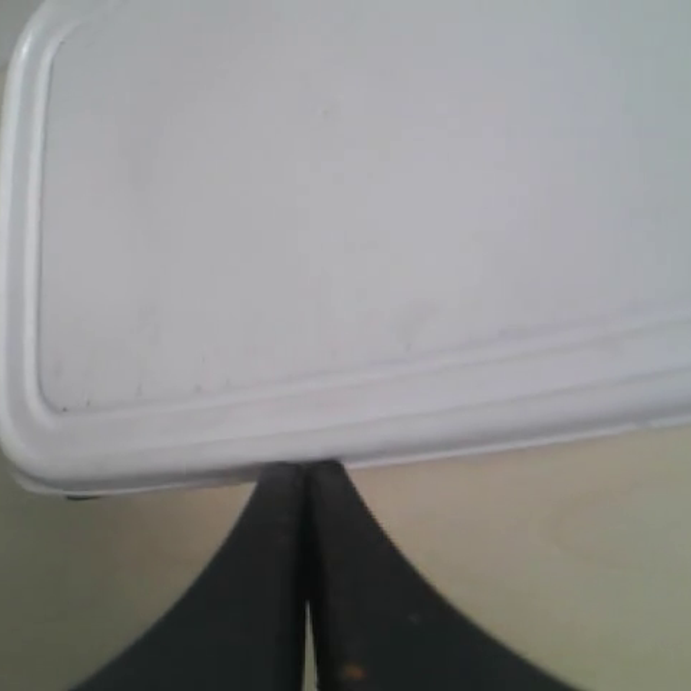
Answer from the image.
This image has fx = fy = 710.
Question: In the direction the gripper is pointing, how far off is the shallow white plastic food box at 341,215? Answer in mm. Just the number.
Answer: 40

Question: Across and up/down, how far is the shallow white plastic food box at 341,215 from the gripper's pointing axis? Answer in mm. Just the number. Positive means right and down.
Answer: [8, -43]

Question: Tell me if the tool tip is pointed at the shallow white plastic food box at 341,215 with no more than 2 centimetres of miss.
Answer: No

